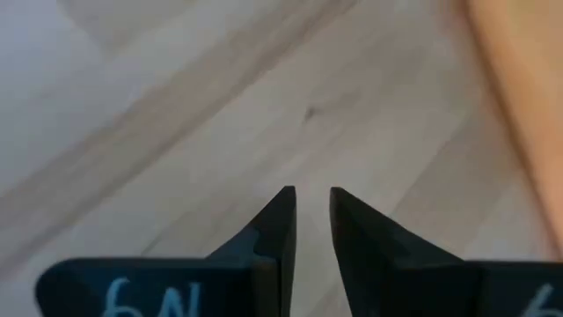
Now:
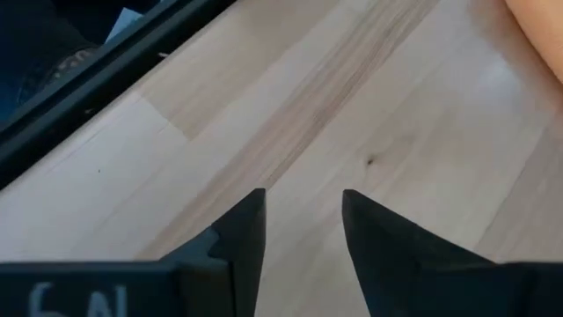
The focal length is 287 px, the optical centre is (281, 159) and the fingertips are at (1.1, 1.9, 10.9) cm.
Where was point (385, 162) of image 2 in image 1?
[323, 118]
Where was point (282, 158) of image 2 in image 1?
[220, 95]
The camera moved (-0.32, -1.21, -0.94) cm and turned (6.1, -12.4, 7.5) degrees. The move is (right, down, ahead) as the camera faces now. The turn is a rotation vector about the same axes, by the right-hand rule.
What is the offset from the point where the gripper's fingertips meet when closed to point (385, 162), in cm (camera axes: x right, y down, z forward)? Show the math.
Match in image 1: (323, 118)
Lens distortion: small
Corrected for the turn = (323, 118) rotated by (-6.1, 12.4, -7.5) degrees = (385, 138)
Shift in y = 138 − 162 = -24 px
Pixels from centre = 138 − 159 = -21 px
Depth = (focal length × move down − pixels from centre × move ahead) ÷ shift = (287 × (-1.21) − (-21) × (-0.94)) ÷ (-24) = (-347.27 − 19.74) ÷ (-24) = -367.01 ÷ (-24) = 15.3 cm
Right of the camera = (x − centre x) × depth ÷ focal length = (385 − 281) × 15.3 ÷ 287 = 5.5 cm
Down from the camera = (y − centre y) × depth ÷ focal length = (162 − 159) × 15.3 ÷ 287 = 0.2 cm
From the fingertips = (right, down, depth) − fingertips = (5.5, 0.2, 15.3) − (1.1, 1.9, 10.9) = (4.4, -1.7, 4.4) cm
Between the fingers? no
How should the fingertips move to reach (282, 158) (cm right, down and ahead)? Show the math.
Match in image 1: (220, 95)
Lens distortion: small
Corrected for the turn = (220, 95) rotated by (-6.1, 12.4, -7.5) degrees = (278, 132)
Shift in y = 132 − 158 = -26 px
Pixels from centre = 132 − 159 = -27 px
Depth = (focal length × move down − pixels from centre × move ahead) ÷ shift = (287 × (-1.21) − (-27) × (-0.94)) ÷ (-26) = (-347.27 − 25.38) ÷ (-26) = -372.65 ÷ (-26) = 14.3 cm
Right of the camera = (x − centre x) × depth ÷ focal length = (282 − 281) × 14.3 ÷ 287 = 0.0 cm
Down from the camera = (y − centre y) × depth ÷ focal length = (158 − 159) × 14.3 ÷ 287 = 0.0 cm
From the fingertips = (right, down, depth) − fingertips = (0.0, 0.0, 14.3) − (1.1, 1.9, 10.9) = (-1.1, -1.9, 3.4) cm
Between the fingers? no
